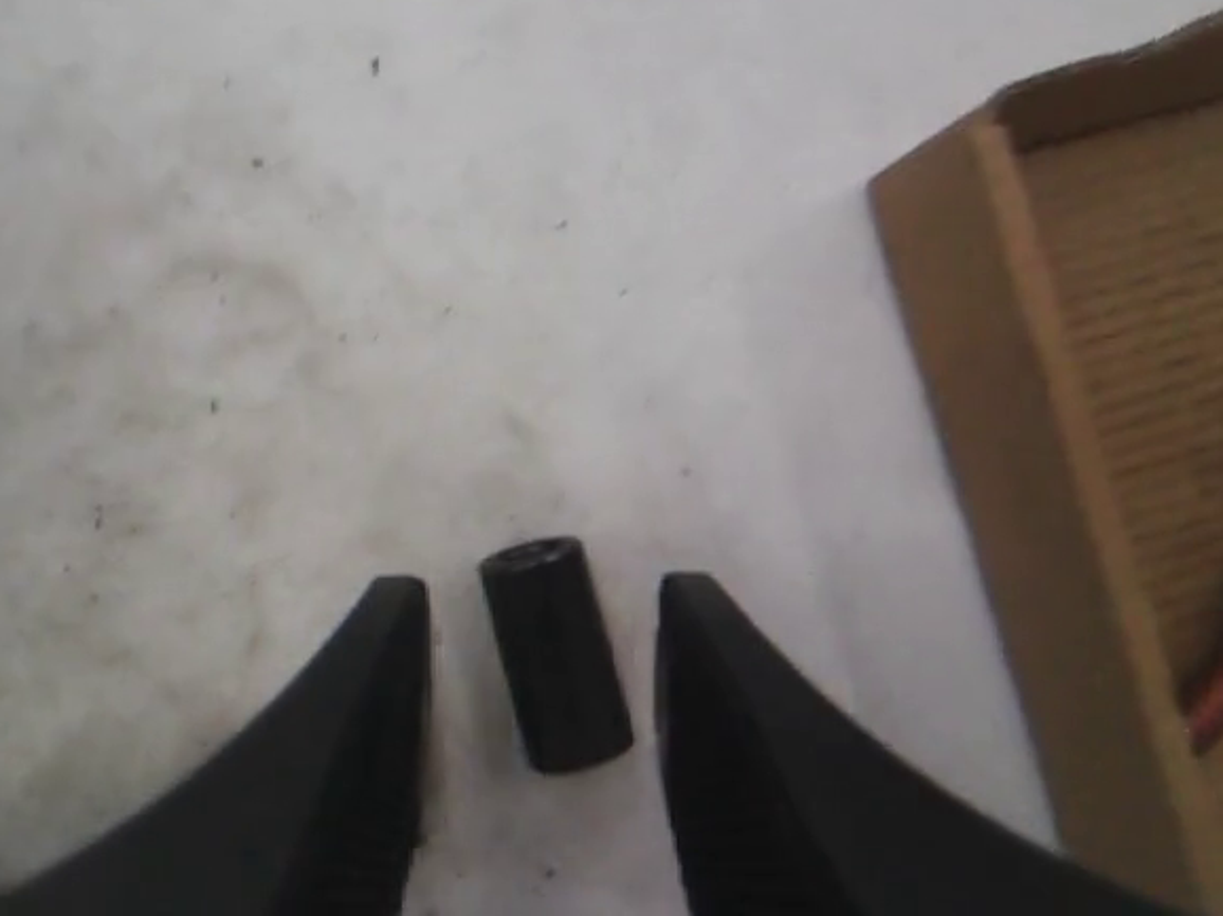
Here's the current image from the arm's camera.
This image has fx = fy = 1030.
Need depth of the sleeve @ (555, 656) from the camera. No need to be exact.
16 centimetres
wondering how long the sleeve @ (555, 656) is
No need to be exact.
3 centimetres
